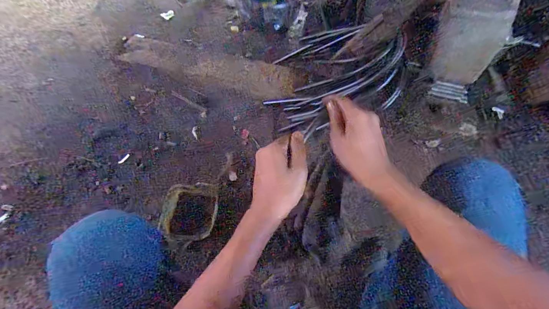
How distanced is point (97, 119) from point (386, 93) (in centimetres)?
91.6

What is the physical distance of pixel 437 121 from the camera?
94.0 centimetres

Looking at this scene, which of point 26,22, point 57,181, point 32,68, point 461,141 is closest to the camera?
point 57,181

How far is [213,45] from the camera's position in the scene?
1055 millimetres

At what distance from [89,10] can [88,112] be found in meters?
0.532

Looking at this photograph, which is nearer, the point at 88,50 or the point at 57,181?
the point at 57,181

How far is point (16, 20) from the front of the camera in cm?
113.5

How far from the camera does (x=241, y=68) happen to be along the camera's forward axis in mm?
1007

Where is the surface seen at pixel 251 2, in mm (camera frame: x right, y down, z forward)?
(-84, -559, 1045)

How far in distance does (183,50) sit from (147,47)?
0.437 ft

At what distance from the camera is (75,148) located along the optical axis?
0.867 metres

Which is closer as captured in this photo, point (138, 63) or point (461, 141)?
point (461, 141)

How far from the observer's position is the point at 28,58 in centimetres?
104.1

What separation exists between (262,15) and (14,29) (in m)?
0.982

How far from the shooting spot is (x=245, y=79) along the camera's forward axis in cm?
99.0

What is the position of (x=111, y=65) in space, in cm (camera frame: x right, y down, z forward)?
(-57.7, -31.5, 100.9)

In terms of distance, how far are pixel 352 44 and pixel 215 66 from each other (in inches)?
18.85

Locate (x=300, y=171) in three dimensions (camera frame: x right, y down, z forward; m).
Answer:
(0.033, 0.022, 0.364)

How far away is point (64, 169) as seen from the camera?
0.836 meters

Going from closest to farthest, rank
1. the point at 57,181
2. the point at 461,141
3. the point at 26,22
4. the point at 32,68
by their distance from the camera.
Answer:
1. the point at 57,181
2. the point at 461,141
3. the point at 32,68
4. the point at 26,22

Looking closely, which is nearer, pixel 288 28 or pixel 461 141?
pixel 461 141

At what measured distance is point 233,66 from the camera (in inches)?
39.96

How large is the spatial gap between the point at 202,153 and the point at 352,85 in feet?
1.671
